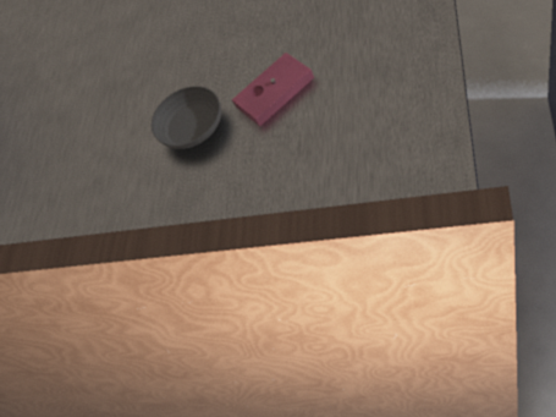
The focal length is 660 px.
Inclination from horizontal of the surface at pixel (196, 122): 0°
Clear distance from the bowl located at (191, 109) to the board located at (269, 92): 18 millimeters
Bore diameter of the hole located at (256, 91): 23 millimeters
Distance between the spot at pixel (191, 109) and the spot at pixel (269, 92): 140 millimeters
